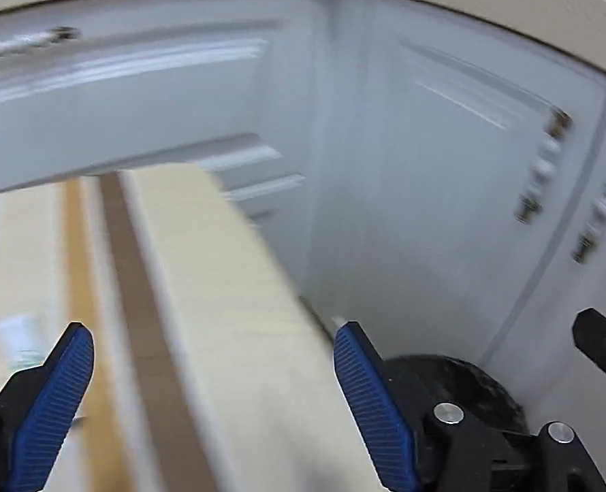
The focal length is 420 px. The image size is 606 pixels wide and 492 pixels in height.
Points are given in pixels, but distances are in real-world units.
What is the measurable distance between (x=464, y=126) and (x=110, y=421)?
17.33 inches

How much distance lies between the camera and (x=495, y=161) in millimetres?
419

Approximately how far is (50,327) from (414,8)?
0.49 meters

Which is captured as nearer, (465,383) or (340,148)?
(465,383)

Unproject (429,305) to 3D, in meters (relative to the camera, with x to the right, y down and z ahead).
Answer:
(0.183, 0.084, 0.577)

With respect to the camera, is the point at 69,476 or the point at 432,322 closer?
the point at 69,476

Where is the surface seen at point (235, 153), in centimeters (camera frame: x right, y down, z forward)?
(-9.8, -13.6, 60.3)

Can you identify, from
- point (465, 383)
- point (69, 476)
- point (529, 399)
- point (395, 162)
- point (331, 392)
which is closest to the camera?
point (69, 476)

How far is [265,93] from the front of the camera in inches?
22.28

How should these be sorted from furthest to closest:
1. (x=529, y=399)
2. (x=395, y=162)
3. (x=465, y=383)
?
1. (x=395, y=162)
2. (x=465, y=383)
3. (x=529, y=399)

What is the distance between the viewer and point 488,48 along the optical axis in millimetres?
374

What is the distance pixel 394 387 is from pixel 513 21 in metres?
0.37

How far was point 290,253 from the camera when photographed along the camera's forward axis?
80.4 centimetres

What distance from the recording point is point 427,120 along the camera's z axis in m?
0.48

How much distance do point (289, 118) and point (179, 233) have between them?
37.6 cm

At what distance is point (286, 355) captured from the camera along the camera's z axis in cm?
22.7

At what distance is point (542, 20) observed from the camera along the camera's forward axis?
0.951 feet

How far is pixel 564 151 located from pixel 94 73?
509 millimetres

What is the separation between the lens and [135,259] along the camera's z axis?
0.27m

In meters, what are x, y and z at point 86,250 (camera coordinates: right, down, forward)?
(-0.153, 0.004, 0.270)

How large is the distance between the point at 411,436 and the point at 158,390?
0.16 m

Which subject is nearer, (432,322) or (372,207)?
(432,322)

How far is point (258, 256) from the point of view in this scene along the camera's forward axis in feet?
0.95
